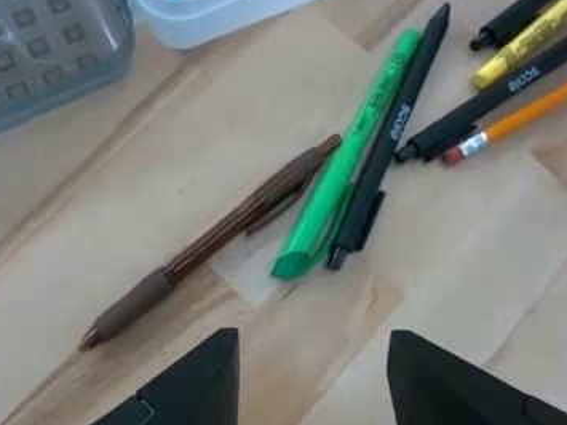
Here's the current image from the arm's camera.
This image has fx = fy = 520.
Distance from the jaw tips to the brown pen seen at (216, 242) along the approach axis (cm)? 11.8 cm ahead.
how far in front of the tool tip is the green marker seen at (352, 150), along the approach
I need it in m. 0.139 m more.
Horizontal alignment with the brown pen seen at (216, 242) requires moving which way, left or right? Left, as far as I can tell.
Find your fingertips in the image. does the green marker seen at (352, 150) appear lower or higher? The green marker seen at (352, 150) is higher in the image.
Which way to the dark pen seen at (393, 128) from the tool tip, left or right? Confirmed: right.
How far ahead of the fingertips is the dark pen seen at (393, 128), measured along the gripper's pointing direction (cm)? 14.6 cm from the fingertips.
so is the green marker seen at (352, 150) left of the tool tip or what No
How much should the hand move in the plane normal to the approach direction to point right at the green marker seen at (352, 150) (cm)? It's 2.7 cm right and 2.3 cm up in the gripper's frame.
